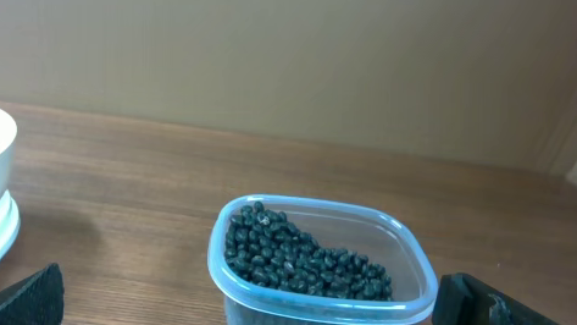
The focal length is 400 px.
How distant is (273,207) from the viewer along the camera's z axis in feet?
1.115

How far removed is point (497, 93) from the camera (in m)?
0.640

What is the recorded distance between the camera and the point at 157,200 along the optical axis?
1.411ft

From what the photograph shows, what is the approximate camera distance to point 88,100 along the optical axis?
59.4 cm

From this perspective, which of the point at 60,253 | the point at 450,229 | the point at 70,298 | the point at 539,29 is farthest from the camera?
the point at 539,29

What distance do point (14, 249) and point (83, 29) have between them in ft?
1.152

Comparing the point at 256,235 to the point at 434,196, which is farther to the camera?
the point at 434,196

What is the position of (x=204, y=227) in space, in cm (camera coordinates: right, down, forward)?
(-8.7, 6.7, 40.5)

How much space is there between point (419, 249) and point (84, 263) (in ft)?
0.909

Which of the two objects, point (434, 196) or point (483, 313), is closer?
point (483, 313)

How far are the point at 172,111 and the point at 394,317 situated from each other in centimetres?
47.0

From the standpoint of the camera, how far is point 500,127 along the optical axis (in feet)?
2.190

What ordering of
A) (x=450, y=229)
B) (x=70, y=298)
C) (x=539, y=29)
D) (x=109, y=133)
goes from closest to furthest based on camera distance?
(x=70, y=298)
(x=450, y=229)
(x=109, y=133)
(x=539, y=29)

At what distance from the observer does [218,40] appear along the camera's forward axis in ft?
1.863

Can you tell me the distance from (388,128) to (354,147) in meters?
0.062

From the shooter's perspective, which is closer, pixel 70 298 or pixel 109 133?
pixel 70 298

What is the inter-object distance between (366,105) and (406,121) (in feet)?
0.240

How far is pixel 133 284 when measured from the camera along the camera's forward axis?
32.4 centimetres

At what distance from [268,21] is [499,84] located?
0.371 meters

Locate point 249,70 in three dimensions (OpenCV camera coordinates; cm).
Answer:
(-6.0, -14.0, 59.2)

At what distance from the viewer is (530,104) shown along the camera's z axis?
653 mm

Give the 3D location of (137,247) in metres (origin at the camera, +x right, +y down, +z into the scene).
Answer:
(-0.141, 0.079, 0.362)

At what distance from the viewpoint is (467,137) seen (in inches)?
26.44
